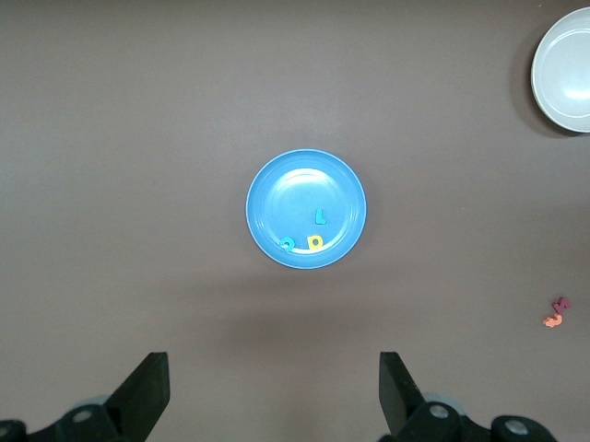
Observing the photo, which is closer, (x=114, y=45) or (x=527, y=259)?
(x=114, y=45)

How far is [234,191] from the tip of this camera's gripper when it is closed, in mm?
460

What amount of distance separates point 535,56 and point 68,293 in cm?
86.4

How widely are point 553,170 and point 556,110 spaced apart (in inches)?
4.00

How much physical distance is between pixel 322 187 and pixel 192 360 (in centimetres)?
37.7

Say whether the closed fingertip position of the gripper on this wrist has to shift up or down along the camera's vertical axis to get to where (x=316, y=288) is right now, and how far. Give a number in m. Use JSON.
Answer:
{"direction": "down", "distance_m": 0.048}

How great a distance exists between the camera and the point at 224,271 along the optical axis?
610 mm

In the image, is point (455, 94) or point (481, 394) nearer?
point (455, 94)

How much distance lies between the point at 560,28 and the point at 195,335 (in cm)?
78.6

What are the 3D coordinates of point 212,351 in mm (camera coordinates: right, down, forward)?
(-149, 221, 622)

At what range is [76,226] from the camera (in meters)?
0.594

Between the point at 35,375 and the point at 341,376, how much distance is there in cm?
53.4

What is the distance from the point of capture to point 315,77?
1.917ft

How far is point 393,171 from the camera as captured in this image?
1.987ft

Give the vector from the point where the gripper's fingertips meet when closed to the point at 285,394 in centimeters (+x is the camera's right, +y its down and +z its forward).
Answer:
(-1.2, 24.1, 47.0)

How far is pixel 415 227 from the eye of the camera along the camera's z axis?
61.6cm

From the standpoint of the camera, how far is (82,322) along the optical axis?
610 mm

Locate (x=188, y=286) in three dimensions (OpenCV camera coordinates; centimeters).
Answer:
(-18.7, 10.6, 61.0)

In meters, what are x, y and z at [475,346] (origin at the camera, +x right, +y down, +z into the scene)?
(0.319, 0.219, 0.638)

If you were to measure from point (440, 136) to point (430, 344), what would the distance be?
36.6 centimetres

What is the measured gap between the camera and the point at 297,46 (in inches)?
22.77

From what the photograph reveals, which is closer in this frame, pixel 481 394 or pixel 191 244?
pixel 191 244

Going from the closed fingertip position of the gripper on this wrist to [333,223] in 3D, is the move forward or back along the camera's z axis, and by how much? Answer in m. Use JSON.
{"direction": "forward", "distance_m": 0.441}

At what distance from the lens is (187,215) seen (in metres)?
0.599

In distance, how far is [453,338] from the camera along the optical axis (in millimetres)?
636
